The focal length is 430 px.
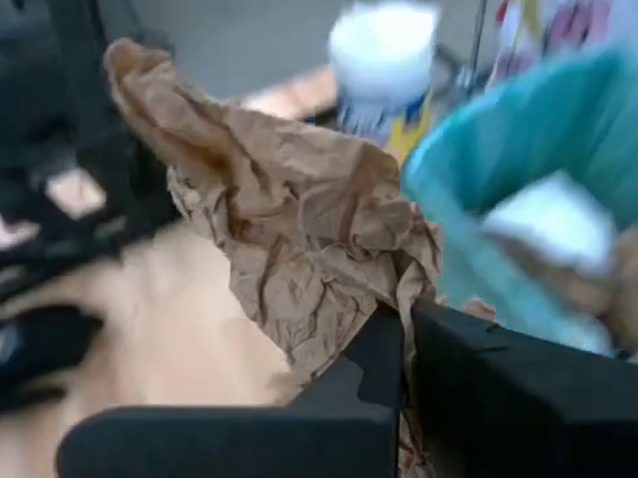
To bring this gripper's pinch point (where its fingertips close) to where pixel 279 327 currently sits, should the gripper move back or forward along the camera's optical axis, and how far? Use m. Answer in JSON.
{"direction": "forward", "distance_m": 0.023}

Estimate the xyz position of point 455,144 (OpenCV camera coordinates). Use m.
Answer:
(0.079, -0.055, 0.243)

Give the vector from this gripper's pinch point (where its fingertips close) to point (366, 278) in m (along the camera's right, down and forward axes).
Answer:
(-0.008, -0.009, 0.006)

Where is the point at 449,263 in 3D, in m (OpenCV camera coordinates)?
(0.064, 0.012, 0.206)

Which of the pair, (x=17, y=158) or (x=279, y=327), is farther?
(x=17, y=158)

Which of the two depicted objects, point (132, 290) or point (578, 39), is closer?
point (132, 290)

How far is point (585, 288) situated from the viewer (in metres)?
0.259

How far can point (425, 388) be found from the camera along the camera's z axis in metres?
0.070

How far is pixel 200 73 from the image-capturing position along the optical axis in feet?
7.199

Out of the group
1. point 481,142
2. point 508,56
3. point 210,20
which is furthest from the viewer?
point 210,20

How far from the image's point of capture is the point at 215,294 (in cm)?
53.3

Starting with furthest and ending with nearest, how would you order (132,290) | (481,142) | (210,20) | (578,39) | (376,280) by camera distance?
(210,20), (578,39), (132,290), (481,142), (376,280)

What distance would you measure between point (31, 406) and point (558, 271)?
53.5cm

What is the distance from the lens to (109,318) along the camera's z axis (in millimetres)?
536

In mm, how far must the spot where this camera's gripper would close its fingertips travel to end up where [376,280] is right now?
11

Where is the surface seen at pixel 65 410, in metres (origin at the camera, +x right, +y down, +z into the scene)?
(-0.265, 0.182, 0.477)

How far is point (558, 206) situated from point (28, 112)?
0.355 meters

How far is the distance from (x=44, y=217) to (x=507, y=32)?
57.82 inches

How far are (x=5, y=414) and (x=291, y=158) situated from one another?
531mm

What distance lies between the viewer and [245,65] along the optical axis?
2191 mm

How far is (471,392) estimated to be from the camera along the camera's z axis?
0.063m

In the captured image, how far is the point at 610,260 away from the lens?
262 millimetres

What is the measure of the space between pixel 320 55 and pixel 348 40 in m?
1.887

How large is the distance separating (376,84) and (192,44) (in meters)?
2.243

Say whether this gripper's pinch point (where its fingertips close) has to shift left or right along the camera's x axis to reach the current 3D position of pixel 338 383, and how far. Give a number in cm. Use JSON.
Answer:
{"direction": "left", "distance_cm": 1.8}

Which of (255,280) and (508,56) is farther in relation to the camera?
(508,56)

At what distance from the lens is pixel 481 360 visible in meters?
0.062
